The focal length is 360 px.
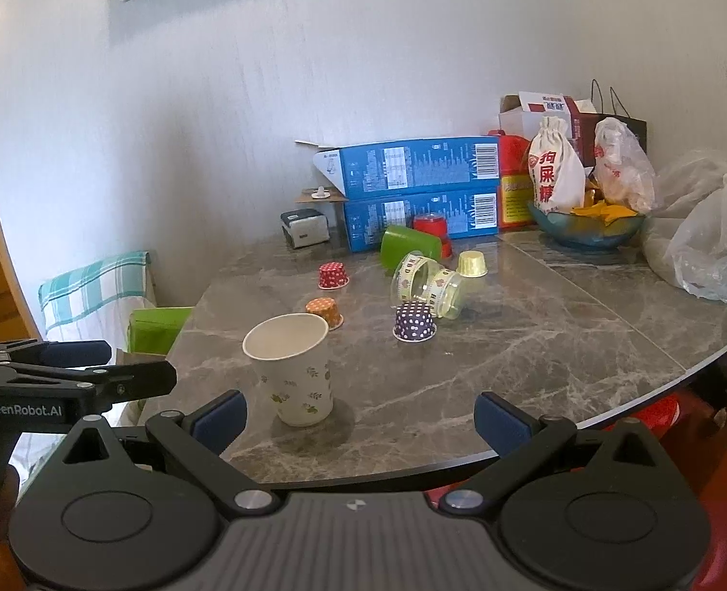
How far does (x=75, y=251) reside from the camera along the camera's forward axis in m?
0.846

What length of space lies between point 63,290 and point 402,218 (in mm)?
979

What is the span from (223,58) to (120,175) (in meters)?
0.424

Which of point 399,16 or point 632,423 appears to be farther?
point 399,16

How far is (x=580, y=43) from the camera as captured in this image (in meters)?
0.752

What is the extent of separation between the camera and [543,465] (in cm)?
6.5

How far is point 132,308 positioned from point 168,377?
2.654 ft

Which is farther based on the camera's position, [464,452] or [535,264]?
[535,264]

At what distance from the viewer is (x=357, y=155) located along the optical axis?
2.017ft

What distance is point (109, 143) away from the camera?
2.468 ft

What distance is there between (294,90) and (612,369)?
2.855 feet

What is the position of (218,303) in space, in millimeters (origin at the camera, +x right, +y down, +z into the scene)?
(-242, 13, 568)

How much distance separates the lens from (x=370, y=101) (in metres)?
0.814

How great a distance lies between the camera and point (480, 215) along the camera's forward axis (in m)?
0.683

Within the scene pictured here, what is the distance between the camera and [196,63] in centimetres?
71.4

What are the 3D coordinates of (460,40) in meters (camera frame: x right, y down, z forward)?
(0.259, -0.684, 0.757)

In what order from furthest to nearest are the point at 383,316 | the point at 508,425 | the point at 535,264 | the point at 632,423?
the point at 535,264 → the point at 383,316 → the point at 508,425 → the point at 632,423

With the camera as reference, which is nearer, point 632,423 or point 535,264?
point 632,423

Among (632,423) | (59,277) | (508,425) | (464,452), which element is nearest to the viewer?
(632,423)

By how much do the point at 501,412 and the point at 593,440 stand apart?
0.035 meters

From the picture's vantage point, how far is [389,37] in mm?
746

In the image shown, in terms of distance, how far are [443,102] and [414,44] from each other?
179 mm

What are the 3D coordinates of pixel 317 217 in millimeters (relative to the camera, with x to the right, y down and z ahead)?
(-101, -172, 778)
